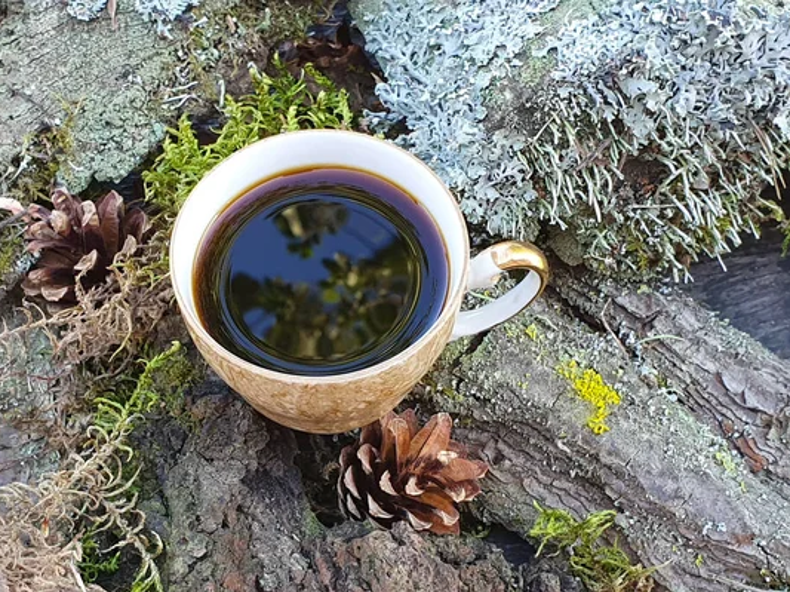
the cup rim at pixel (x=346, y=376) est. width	8cm
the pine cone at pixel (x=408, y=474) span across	4cm
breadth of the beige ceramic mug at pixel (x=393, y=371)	10cm
